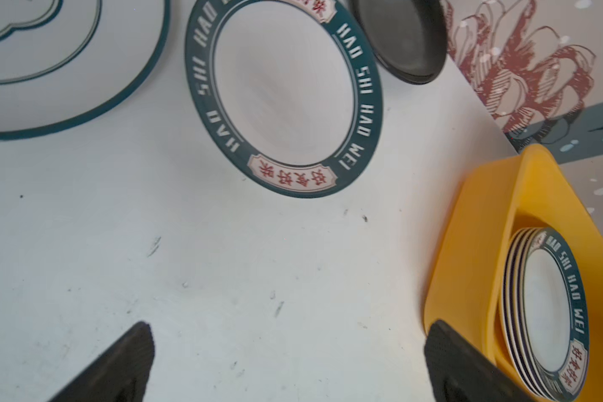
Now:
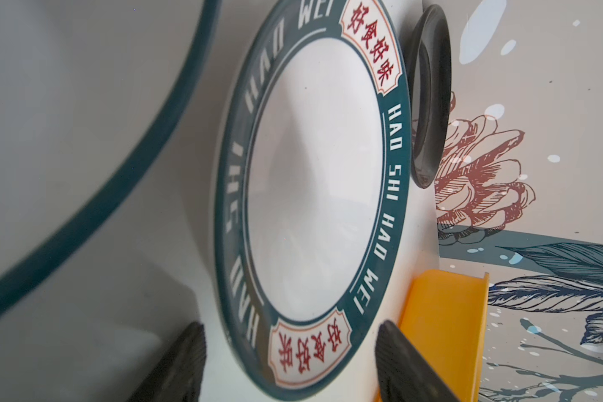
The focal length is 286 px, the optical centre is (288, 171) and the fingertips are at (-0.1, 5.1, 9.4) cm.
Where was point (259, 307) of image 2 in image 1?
[239, 141]
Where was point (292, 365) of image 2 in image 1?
[273, 177]
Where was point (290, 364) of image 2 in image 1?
[271, 176]
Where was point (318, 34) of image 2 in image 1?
[244, 3]
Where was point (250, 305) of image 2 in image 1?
[230, 136]
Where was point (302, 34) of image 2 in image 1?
[230, 6]
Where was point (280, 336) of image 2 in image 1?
[261, 161]
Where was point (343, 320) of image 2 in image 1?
[328, 171]
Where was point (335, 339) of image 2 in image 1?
[319, 179]
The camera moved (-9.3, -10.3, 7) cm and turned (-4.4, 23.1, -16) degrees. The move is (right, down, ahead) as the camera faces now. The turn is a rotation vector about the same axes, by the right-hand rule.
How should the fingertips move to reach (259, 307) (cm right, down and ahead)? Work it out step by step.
Match in image 1: (239, 141)
Lens distortion: small
Corrected for the turn = (239, 141) rotated by (4.4, -23.1, 16) degrees = (120, 79)
Disparity in y = 79 - 307 = -228 px
Pixels from centre = 79 - 171 = -92 px
Depth = (focal length × move down - pixels from centre × move ahead) / disparity = (286 × (-10.3) - (-92) × 7) / (-228) = (-2945.8 - (-644)) / (-228) = -2301.8 / (-228) = 10.1 cm
Right of the camera ≈ -1.0 cm
Down from the camera ≈ 4.5 cm
Offset = (right, down, depth) - fingertips = (-1.0, 4.5, 10.1) - (-0.1, 5.1, 9.4) = (-0.9, -0.6, 0.7) cm
Would closing now pinch that exact spot? maybe
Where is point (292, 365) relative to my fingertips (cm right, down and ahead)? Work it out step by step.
Match in image 1: (273, 177)
Lens distortion: small
Corrected for the turn = (273, 177) rotated by (4.4, -23.1, 16) degrees = (151, 132)
Disparity in y = 132 - 365 = -233 px
Pixels from centre = 132 - 171 = -39 px
Depth = (focal length × move down - pixels from centre × move ahead) / disparity = (286 × (-10.3) - (-39) × 7) / (-233) = (-2945.8 - (-273)) / (-233) = -2672.8 / (-233) = 11.5 cm
Right of the camera ≈ 0.2 cm
Down from the camera ≈ 7.3 cm
Offset = (right, down, depth) - fingertips = (0.2, 7.3, 11.5) - (-0.1, 5.1, 9.4) = (0.3, 2.2, 2.1) cm
Would closing now pinch that exact spot? no
